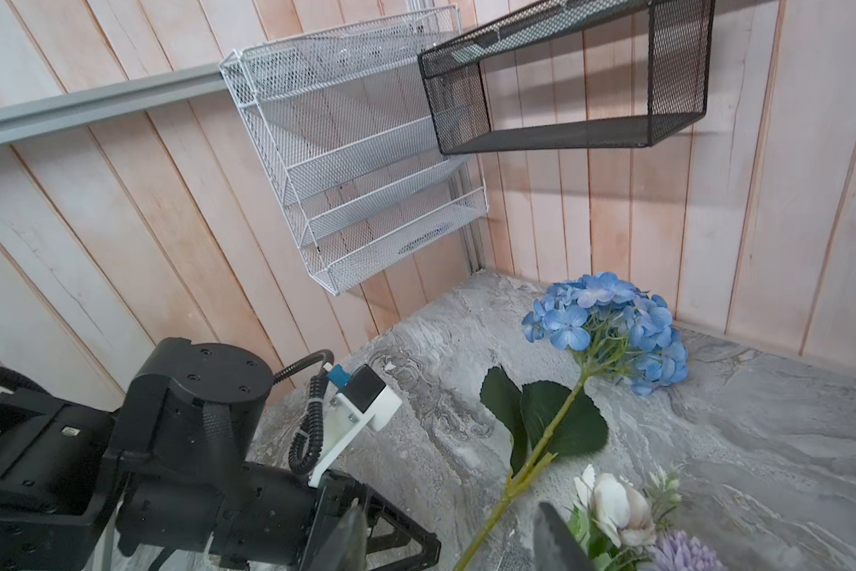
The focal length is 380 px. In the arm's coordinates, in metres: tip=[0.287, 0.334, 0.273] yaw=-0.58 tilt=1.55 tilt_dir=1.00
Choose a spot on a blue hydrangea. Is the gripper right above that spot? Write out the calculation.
Blue hydrangea: at (611, 324)
Going straight down, the gripper lands: below the picture
Offset right in the picture ≈ 0.146 m
Offset up in the picture ≈ 0.283 m
Picture right, in the arm's axes = (cos(yaw), sin(yaw)) = (cos(-0.58), sin(-0.58)) = (0.836, -0.548)
Picture up, in the arm's axes = (-sin(yaw), cos(yaw)) = (0.548, 0.836)
Move = offset right * picture right + offset up * picture up = 0.146 * (0.836, -0.548) + 0.283 * (0.548, 0.836) = (0.277, 0.157) m
Target = tip + move = (0.287, 0.334) + (0.277, 0.157) = (0.564, 0.491) m
Length of the move = sqrt(0.277^2 + 0.157^2) = 0.318 m
Lined up (within 0.02 m)? 0.318 >= 0.02, so no
